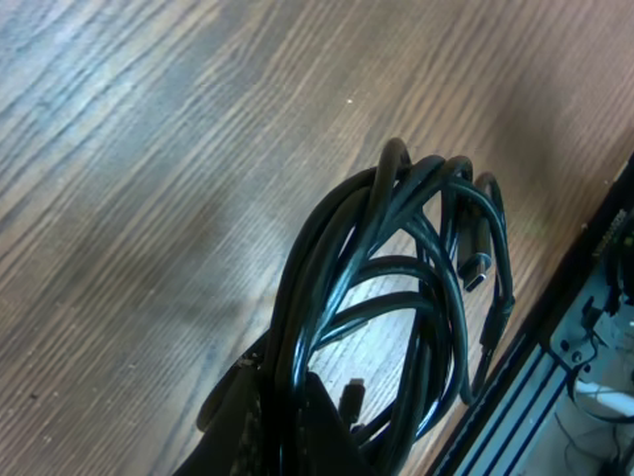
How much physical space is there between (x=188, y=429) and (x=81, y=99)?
0.620 feet

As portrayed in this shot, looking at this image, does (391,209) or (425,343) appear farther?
(425,343)

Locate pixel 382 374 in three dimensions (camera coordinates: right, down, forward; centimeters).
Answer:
(4.5, 9.5, 30.0)

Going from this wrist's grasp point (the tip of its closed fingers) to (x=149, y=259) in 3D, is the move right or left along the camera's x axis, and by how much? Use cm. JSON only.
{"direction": "left", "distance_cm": 8.1}

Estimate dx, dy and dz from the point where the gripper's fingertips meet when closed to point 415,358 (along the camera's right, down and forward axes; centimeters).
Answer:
(4.0, 0.7, 5.1)

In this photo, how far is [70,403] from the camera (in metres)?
0.216

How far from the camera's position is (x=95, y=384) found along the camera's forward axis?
0.220 metres

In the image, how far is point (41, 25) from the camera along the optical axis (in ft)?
0.617

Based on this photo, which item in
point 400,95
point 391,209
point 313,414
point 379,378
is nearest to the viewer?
point 313,414

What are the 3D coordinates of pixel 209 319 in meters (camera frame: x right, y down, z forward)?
(-0.062, 0.047, 0.242)

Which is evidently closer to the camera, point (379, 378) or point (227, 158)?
point (227, 158)

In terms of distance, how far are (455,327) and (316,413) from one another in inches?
3.26

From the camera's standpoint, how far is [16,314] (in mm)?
200

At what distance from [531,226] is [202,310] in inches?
10.04

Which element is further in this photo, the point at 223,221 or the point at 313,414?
the point at 223,221

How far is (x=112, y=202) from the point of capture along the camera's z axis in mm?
212

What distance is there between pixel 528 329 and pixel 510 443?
88 mm

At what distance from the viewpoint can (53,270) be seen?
0.670 ft

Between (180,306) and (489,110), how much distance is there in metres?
0.244

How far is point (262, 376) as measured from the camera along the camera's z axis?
0.287ft

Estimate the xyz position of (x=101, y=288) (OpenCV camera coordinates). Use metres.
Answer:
(-0.112, 0.026, 0.215)

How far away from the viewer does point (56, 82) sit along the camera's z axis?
0.194 meters

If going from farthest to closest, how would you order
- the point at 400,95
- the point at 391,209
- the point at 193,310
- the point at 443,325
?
the point at 400,95
the point at 193,310
the point at 443,325
the point at 391,209

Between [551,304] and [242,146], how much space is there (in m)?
0.269

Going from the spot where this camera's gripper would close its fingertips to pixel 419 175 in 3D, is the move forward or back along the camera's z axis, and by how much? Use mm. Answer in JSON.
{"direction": "forward", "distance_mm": 22}

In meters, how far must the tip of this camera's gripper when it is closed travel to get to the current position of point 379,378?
0.220

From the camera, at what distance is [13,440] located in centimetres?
20.7
